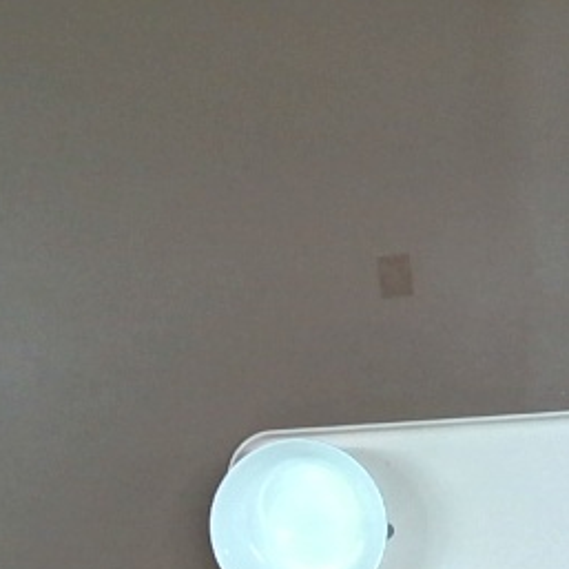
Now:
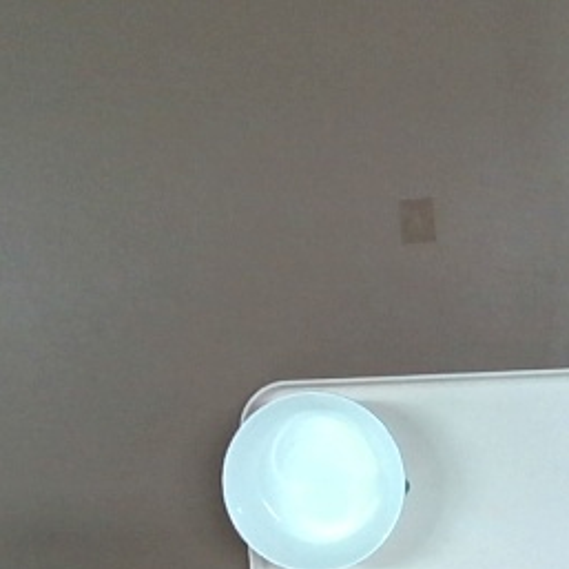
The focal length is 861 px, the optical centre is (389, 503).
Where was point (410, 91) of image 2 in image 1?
[385, 156]
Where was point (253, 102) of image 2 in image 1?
[237, 170]
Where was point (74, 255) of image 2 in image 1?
[68, 316]
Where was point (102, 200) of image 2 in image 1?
[95, 263]
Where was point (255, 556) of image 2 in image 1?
out of view
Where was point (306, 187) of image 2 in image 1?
[288, 246]
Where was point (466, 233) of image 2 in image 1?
[442, 286]
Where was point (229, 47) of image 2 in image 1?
[214, 119]
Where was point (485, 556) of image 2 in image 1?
out of view
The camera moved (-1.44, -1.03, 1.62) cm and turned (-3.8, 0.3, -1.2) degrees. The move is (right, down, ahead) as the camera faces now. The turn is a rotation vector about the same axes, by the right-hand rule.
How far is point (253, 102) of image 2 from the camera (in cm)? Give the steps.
Match in image 1: (237, 170)
Lens distortion: small
Without the rotation = (237, 170) rotated by (3.8, -0.3, 1.2) degrees = (236, 99)
Shift in x = 236 - 253 = -17 px
Pixels from centre = 236 - 389 = -153 px
Depth = (focal length * move right - pixels from centre * move ahead) / shift = (861 * (-1.44) - (-153) * 1.62) / (-17) = (-1239.84 - (-247.86)) / (-17) = -991.98 / (-17) = 58.4 cm
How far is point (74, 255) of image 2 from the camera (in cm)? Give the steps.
Match in image 1: (68, 316)
Lens distortion: small
Without the rotation = (68, 316) rotated by (3.8, -0.3, 1.2) degrees = (62, 248)
Shift in x = 62 - 74 = -12 px
Pixels from centre = 62 - 389 = -327 px
Depth = (focal length * move right - pixels from centre * move ahead) / shift = (861 * (-1.44) - (-327) * 1.62) / (-12) = (-1239.84 - (-529.74)) / (-12) = -710.1 / (-12) = 59.2 cm
